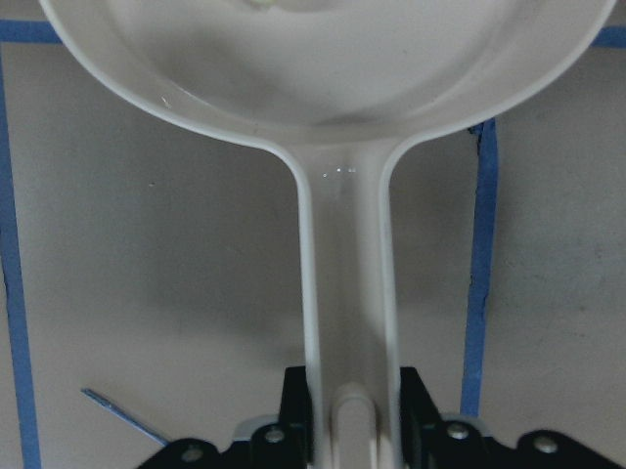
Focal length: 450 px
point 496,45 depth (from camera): 20.2 centimetres
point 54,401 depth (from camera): 24.1 centimetres
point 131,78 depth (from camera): 17.9 centimetres
